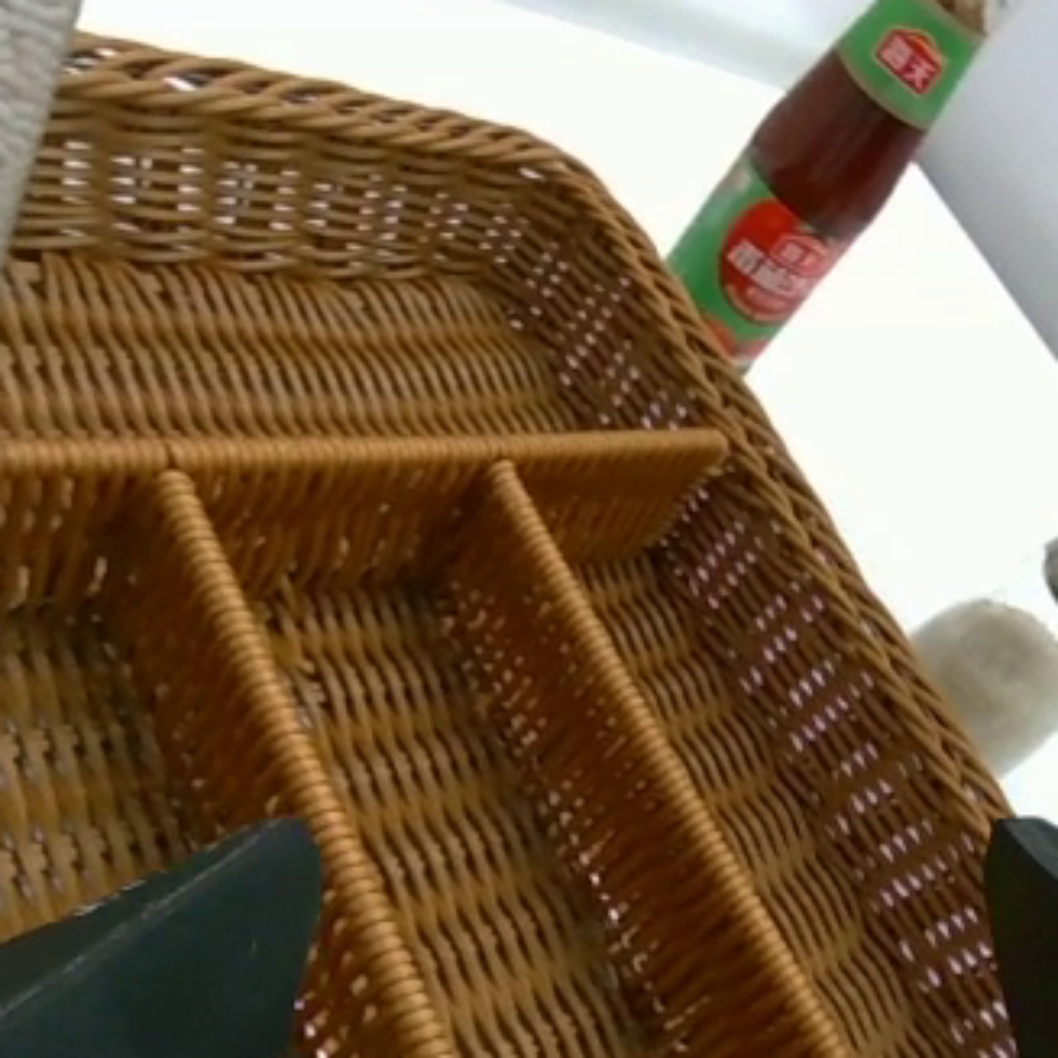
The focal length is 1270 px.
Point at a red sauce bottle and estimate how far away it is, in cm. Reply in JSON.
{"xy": [826, 156], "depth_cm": 42.4}
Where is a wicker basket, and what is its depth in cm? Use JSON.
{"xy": [338, 529], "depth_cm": 30.4}
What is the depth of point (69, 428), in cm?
30.8
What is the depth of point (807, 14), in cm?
72.1
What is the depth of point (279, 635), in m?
0.310
